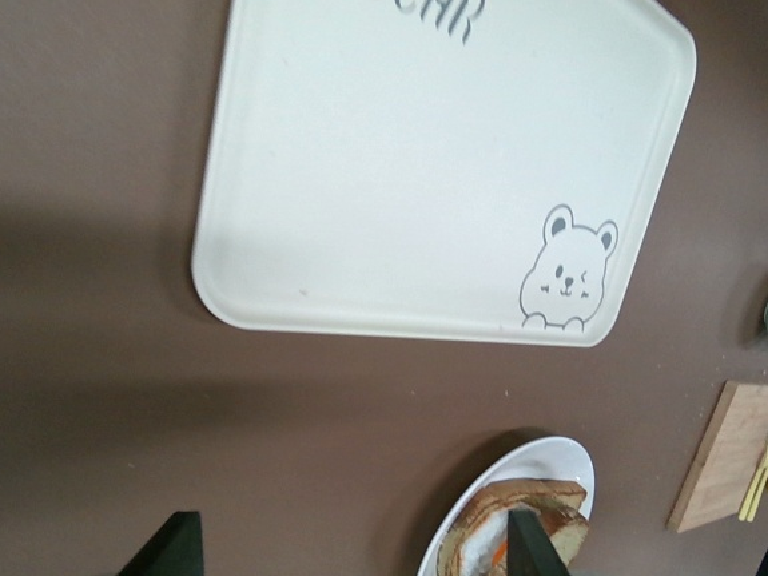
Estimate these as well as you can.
fingertips to the plate seen at (x=433, y=169), forward component along the gripper's pointing direction only?
A) 70 cm
B) 144 cm
C) 34 cm
D) 17 cm
D)
How far laterally do the gripper fingers have to travel to be aligned with the plate seen at (x=433, y=169)?
A) left by 4 cm
B) right by 4 cm
B)
Looking at the wrist camera feed, what's the up/down separation between the plate seen at (x=433, y=169) and the gripper's pointing line?
A) up by 14 cm
B) down by 14 cm
A)
